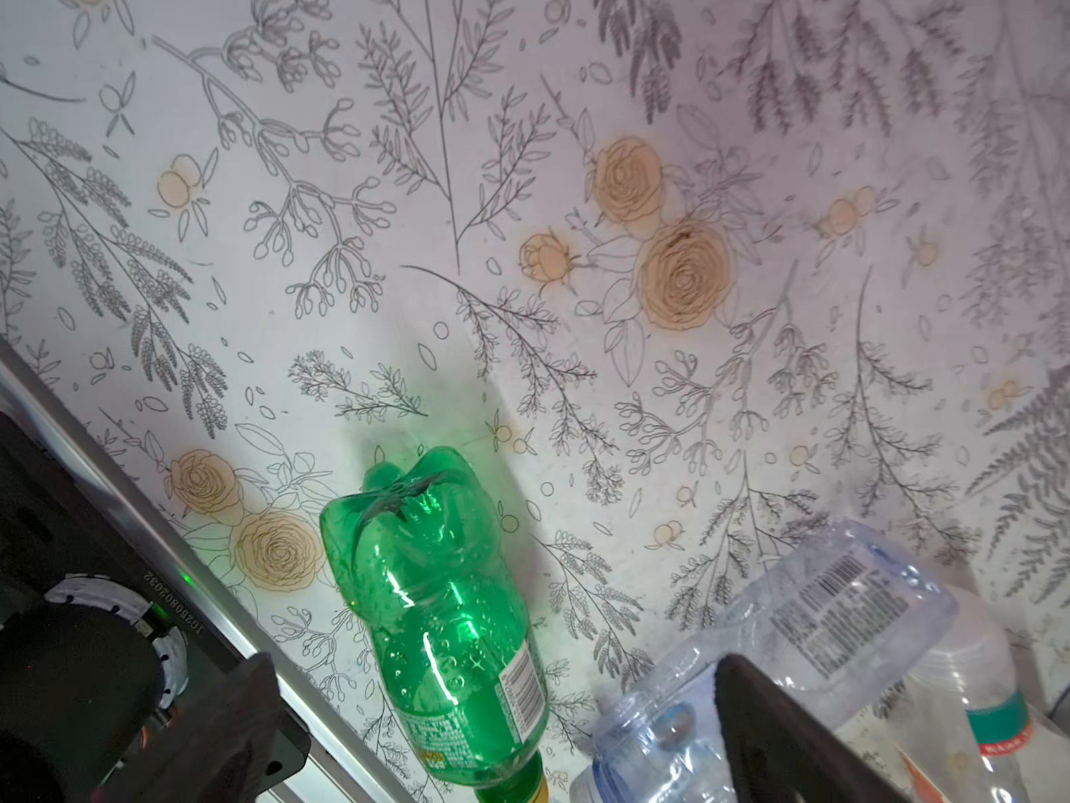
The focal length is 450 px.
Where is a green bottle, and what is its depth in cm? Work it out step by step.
Location: (412, 533)
Opposite edges: (376, 656), (525, 610)
Size in pixels = sqrt((525 - 376)^2 + (656 - 610)^2) = 156 px
Physical size ≈ 5.2 cm
Distance = focal length * physical size / size in pixels = 450 * 5.2 / 156 = 15.0 cm
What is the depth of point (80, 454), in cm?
17.9
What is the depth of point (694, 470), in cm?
20.2
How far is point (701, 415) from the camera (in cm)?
19.5
